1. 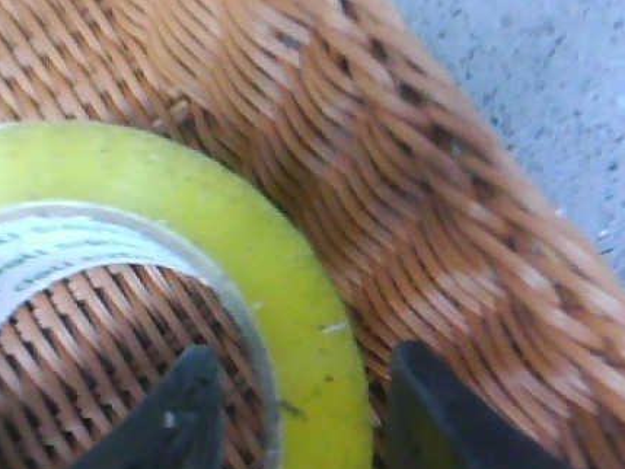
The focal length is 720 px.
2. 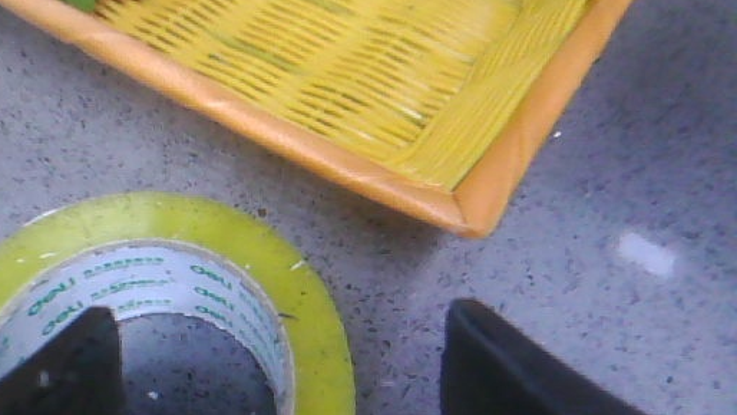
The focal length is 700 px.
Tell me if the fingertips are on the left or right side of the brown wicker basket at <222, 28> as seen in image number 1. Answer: right
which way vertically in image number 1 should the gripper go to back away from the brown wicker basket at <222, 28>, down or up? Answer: down
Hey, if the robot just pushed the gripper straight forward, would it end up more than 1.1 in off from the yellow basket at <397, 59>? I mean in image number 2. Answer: yes
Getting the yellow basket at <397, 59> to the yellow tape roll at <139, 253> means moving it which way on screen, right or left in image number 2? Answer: left
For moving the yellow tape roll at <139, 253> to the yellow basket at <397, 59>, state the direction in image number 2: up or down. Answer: up
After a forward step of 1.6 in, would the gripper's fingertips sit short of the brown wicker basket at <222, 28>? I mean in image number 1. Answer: yes
